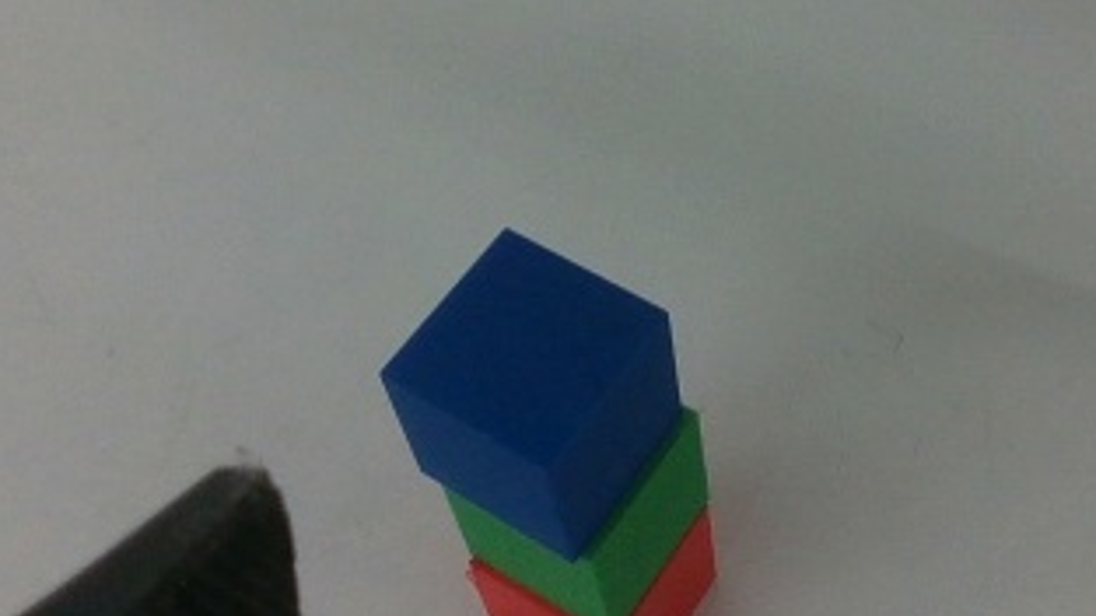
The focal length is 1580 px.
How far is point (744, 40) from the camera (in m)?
0.622
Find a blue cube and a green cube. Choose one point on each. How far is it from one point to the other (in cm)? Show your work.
Blue cube: at (530, 376), depth ≈ 36.8 cm
Green cube: at (593, 586), depth ≈ 40.2 cm
Difference across the image ≈ 5.9 cm
Depth difference = 40.2 − 36.8 = 3.4 cm
Straight-line distance = √(difference across the image² + depth difference²) = √(5.9² + 3.4²) = 6.8 cm
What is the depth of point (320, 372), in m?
0.539
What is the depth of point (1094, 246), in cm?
55.9
